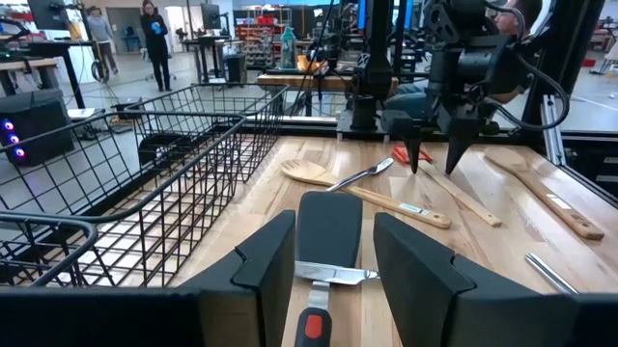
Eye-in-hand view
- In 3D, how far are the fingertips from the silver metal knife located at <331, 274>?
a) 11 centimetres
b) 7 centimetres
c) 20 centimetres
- c
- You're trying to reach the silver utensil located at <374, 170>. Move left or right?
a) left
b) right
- b
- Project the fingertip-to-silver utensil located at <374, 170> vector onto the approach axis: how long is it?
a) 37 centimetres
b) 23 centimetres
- a
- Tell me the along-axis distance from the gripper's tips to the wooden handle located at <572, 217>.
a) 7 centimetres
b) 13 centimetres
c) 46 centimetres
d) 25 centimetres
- d
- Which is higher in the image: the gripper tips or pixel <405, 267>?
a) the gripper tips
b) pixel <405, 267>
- a
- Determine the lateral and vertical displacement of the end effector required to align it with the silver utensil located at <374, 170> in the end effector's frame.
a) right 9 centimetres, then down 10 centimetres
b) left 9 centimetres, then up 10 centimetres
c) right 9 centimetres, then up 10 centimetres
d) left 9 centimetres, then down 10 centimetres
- a
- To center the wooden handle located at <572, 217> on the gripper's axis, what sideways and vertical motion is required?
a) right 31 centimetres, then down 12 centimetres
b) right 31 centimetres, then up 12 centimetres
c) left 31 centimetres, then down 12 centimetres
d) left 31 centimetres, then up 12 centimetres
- a
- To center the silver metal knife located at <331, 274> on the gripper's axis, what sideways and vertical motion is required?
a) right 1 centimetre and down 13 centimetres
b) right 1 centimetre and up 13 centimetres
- a
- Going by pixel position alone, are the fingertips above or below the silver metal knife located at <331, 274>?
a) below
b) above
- b
